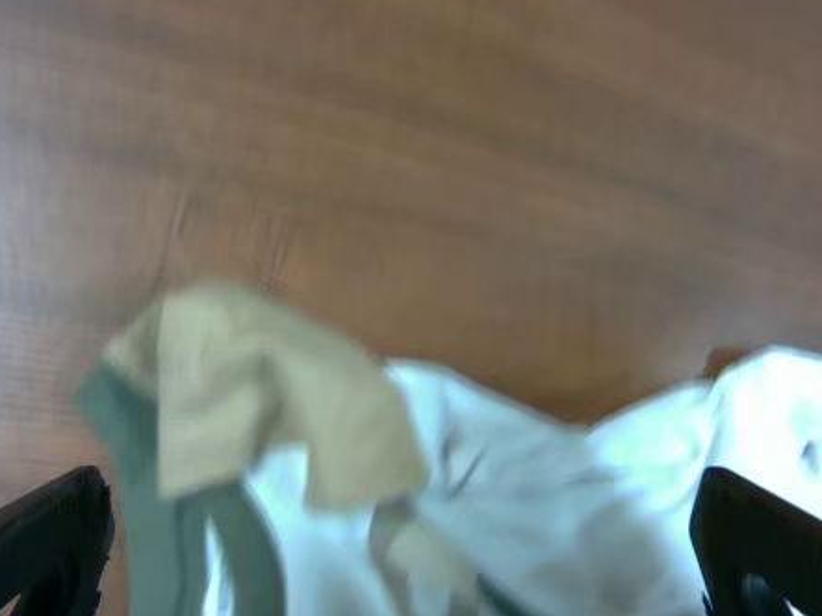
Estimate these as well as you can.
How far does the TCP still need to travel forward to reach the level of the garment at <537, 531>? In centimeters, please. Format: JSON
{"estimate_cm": 9.5}
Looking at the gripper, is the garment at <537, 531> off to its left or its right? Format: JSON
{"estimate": "right"}
